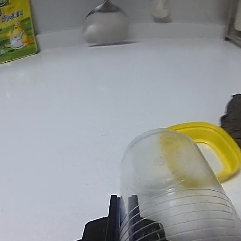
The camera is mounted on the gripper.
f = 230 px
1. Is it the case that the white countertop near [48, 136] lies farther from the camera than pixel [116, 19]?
Nope.
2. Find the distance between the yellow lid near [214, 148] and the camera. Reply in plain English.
Its depth is about 21.8 cm.
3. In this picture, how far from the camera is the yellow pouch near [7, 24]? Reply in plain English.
I'd say 43.6 cm.
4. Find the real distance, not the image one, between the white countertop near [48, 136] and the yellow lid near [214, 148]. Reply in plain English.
It's about 17.6 cm.
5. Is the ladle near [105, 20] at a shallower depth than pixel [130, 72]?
Nope.
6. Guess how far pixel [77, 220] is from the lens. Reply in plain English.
Roughly 16.2 cm from the viewpoint.
